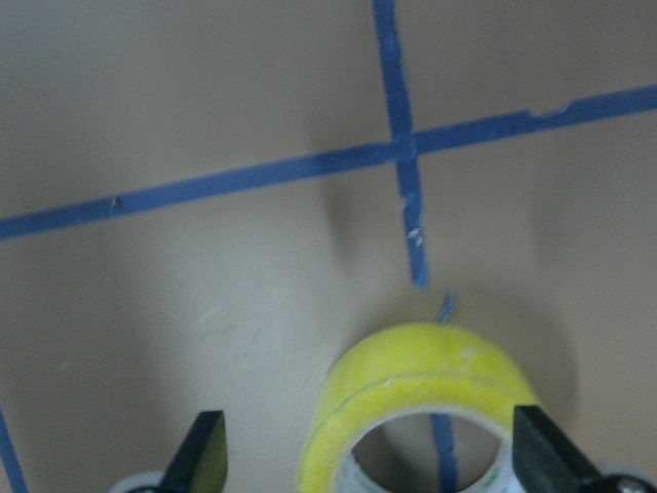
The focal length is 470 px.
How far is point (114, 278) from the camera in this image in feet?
0.75

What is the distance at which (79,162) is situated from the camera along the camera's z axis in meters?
0.22

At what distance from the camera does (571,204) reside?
0.20m

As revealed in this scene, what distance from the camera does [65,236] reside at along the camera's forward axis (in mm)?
227

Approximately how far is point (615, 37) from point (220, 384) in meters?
0.23

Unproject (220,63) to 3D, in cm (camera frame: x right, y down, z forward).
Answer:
(-4.9, -7.8, 20.4)

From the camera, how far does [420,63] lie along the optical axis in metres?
0.20

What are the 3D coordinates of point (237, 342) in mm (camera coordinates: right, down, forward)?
(-47, 48, 231)

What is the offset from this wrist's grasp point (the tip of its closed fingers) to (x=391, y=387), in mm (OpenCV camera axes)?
(11, -5, 21)

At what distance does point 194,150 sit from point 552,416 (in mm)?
208

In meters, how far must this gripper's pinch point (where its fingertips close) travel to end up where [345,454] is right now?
0.04

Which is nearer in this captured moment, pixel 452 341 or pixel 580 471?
pixel 580 471

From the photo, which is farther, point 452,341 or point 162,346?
point 162,346

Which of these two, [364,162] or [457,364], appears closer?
[457,364]

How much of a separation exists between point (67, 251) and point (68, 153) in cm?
4.7

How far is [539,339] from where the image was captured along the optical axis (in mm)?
218

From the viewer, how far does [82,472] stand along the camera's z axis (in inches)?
9.99

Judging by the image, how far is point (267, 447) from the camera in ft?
0.79

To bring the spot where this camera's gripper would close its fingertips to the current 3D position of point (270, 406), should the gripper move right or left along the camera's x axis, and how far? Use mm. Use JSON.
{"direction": "left", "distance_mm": 43}

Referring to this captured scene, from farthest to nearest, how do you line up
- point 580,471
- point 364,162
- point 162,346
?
point 162,346, point 364,162, point 580,471

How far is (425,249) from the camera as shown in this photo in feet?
0.70

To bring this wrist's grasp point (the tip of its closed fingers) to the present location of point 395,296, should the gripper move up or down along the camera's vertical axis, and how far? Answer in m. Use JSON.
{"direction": "up", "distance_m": 0.036}

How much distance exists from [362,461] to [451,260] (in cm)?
11.2

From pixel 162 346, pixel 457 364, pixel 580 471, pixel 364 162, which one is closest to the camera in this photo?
pixel 580 471

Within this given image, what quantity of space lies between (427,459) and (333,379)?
6.7cm

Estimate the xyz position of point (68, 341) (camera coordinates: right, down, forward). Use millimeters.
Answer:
(-134, 50, 239)

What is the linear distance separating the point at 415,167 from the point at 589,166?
73 millimetres
